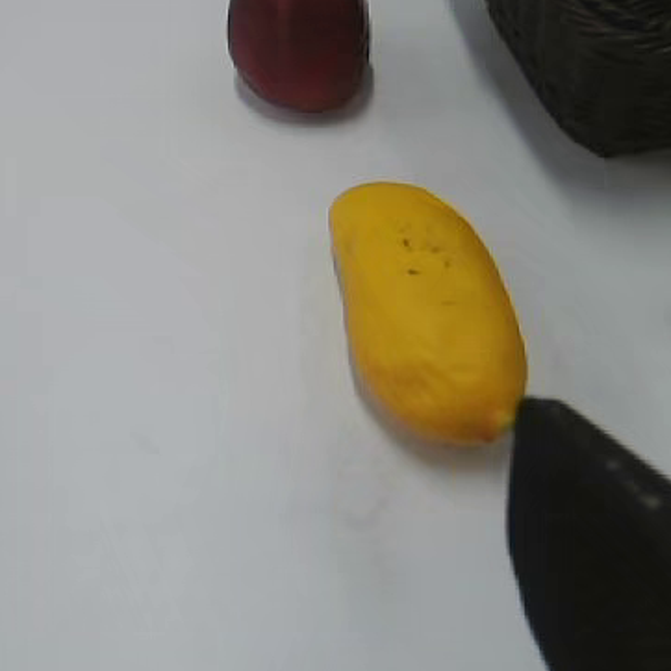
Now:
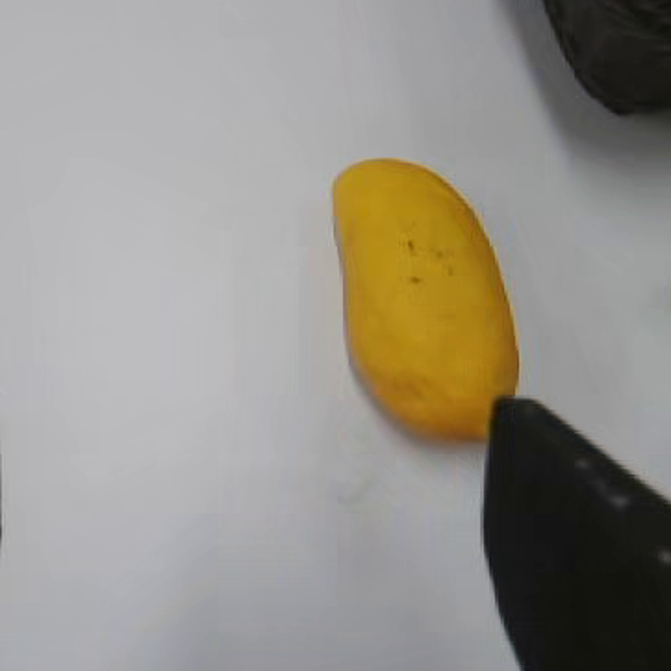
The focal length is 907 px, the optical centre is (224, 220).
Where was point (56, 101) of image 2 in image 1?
[60, 156]
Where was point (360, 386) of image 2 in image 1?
[366, 403]
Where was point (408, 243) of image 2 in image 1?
[404, 241]
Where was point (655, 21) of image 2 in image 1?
[618, 20]
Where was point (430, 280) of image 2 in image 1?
[428, 271]
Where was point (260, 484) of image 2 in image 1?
[263, 501]
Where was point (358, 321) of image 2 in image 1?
[358, 321]
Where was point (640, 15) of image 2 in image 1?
[604, 17]
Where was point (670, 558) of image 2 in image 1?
on the gripper
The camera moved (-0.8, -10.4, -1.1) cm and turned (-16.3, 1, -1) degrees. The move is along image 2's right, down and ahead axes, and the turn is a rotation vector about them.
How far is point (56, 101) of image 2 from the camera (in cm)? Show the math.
Same point in image 1: (60, 156)
Lens distortion: small
Without the rotation = (60, 156) rotated by (16.3, -1, 1) degrees = (36, -120)
Parallax in y = -120 - 101 = -221 px
Pixels from centre = -120 - 220 = -340 px
Depth = (focal length × move down - pixels from centre × move ahead) / parallax = (907 × (-10.4) - (-340) × (-1.1)) / (-221) = (-9432.8 - 374) / (-221) = -9806.8 / (-221) = 44.4 cm
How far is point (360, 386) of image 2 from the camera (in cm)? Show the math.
Same point in image 1: (366, 403)
Lens distortion: small
Without the rotation = (366, 403) rotated by (16.3, -1, 1) degrees = (347, 144)
Parallax in y = 144 - 386 = -242 px
Pixels from centre = 144 - 220 = -76 px
Depth = (focal length × move down - pixels from centre × move ahead) / parallax = (907 × (-10.4) - (-76) × (-1.1)) / (-242) = (-9432.8 - 83.6) / (-242) = -9516.4 / (-242) = 39.3 cm
